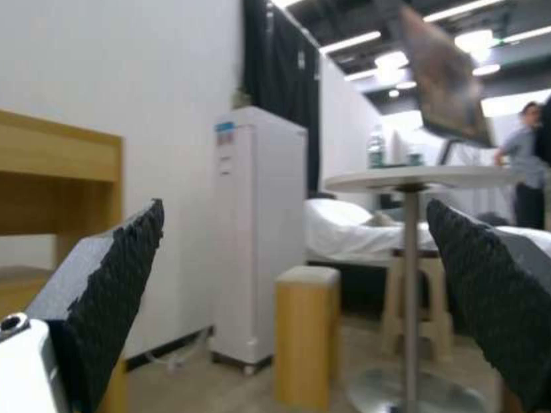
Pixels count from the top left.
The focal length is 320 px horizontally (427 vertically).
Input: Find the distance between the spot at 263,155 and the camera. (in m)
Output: 1.513
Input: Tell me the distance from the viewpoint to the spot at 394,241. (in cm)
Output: 216.9
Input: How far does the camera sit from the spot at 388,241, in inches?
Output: 86.6
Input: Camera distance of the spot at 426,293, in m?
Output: 1.759
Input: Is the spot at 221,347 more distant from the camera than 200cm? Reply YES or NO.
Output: NO.
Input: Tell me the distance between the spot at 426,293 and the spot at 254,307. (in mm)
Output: 932
